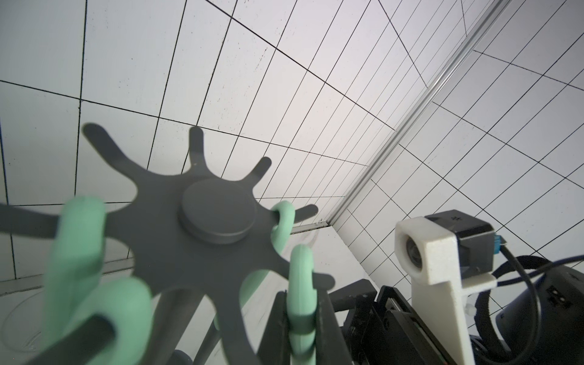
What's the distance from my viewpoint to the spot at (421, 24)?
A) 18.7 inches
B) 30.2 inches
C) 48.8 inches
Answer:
A
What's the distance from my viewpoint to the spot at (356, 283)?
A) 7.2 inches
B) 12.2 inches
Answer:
A
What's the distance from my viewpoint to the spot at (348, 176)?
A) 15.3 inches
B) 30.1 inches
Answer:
B
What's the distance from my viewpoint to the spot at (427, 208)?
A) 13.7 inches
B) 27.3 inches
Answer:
B
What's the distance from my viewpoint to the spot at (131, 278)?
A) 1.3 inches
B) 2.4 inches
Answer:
B
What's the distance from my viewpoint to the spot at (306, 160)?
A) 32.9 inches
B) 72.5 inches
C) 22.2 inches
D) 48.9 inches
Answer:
C
